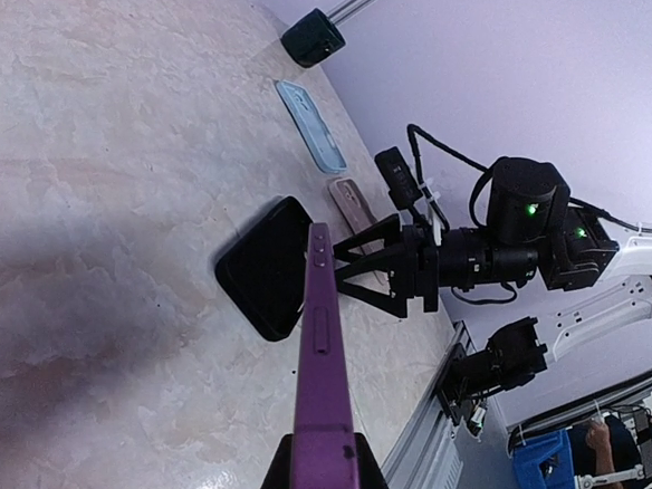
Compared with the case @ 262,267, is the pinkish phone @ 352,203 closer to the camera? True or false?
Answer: False
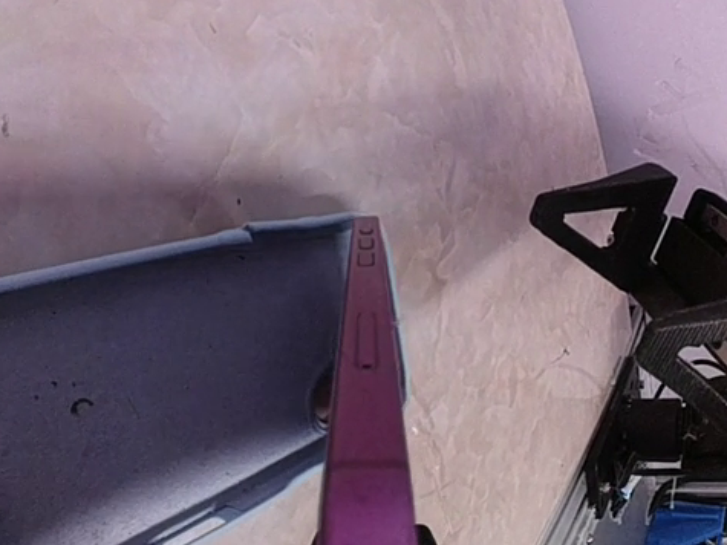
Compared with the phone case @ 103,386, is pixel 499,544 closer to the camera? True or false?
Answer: False
